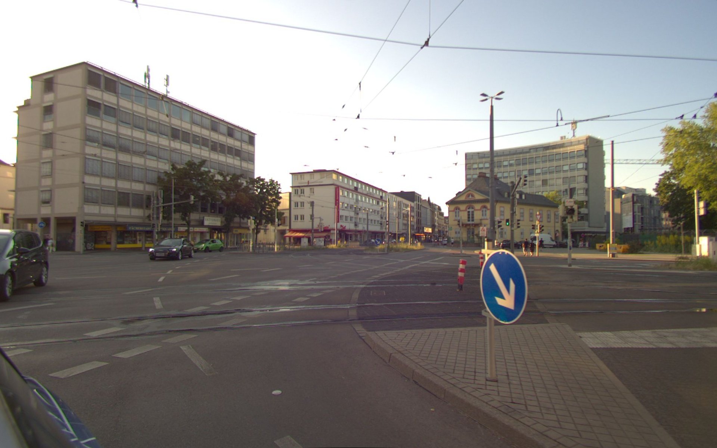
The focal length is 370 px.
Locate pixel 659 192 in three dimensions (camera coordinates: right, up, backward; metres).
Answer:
(53.85, 5.13, -65.53)

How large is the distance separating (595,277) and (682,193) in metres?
64.5

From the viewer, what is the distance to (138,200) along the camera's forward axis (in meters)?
45.1

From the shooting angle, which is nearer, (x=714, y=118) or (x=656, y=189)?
(x=714, y=118)

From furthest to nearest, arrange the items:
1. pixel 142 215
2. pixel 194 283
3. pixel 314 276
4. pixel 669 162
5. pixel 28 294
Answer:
pixel 669 162, pixel 142 215, pixel 314 276, pixel 194 283, pixel 28 294

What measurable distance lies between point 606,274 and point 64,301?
1773 centimetres

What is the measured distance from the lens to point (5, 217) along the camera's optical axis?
173 feet

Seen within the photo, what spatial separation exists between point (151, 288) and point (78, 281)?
12.3 ft

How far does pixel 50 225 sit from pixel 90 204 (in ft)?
17.7

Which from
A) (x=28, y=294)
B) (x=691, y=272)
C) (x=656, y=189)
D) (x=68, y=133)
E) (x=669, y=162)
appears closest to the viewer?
(x=28, y=294)

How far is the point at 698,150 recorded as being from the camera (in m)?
55.1

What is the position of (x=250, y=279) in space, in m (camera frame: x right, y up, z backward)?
(-3.48, -1.89, -12.62)

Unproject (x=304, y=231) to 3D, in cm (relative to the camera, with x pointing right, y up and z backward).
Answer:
(-1032, -177, -7973)

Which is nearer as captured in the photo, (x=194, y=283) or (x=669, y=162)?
(x=194, y=283)

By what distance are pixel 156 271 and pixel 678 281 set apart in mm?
19806

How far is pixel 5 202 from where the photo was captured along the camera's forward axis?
52973 millimetres

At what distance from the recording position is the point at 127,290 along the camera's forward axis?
9.98 metres

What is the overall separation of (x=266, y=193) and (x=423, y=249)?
26610mm

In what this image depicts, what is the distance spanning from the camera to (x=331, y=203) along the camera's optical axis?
79.5 m

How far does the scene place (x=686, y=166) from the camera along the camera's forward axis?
6265 cm

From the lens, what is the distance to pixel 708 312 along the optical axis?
23.1ft

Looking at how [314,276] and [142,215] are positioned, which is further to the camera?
[142,215]

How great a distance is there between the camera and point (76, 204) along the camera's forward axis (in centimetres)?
3931
